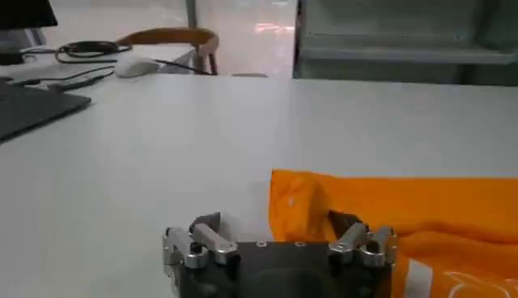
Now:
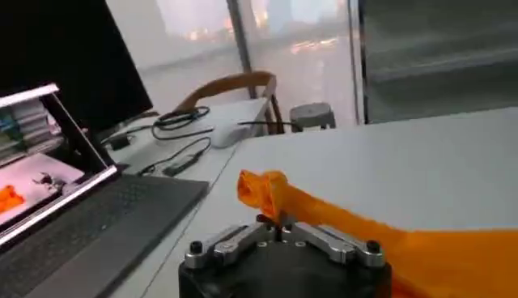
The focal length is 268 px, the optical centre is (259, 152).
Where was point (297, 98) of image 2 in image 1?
[239, 66]
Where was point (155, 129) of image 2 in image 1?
[62, 54]
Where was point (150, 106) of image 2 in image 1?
[54, 23]
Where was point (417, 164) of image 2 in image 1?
[295, 108]
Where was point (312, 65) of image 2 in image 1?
[258, 35]
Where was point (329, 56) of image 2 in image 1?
[276, 29]
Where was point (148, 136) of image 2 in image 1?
[50, 59]
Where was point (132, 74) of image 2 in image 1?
out of view
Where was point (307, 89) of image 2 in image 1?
[250, 59]
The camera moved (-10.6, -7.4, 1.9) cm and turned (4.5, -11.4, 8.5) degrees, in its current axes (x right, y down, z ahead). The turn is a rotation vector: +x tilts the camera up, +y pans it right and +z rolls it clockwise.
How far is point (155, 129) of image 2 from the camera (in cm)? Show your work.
Match in image 1: (62, 54)
Lens distortion: small
Without the rotation = (62, 54) rotated by (-4.5, 11.4, -8.5) degrees = (128, 109)
Shift in x = 128 - 155 = -27 px
Pixels from centre = 128 - 259 = -131 px
Depth = (focal length · move right - pixels from centre · move ahead) / shift = (268 · (-10.6) - (-131) · 1.9) / (-27) = (-2840.8 - (-248.9)) / (-27) = -2591.9 / (-27) = 96.0 cm
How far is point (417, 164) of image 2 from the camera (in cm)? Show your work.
Match in image 1: (295, 108)
Lens distortion: small
Without the rotation = (295, 108) rotated by (-4.5, 11.4, -8.5) degrees = (345, 119)
Shift in x = 345 - 417 = -72 px
Pixels from centre = 345 - 259 = 86 px
Depth = (focal length · move right - pixels from centre · move ahead) / shift = (268 · (-10.6) - 86 · 1.9) / (-72) = (-2840.8 - 163.4) / (-72) = -3004.2 / (-72) = 41.7 cm
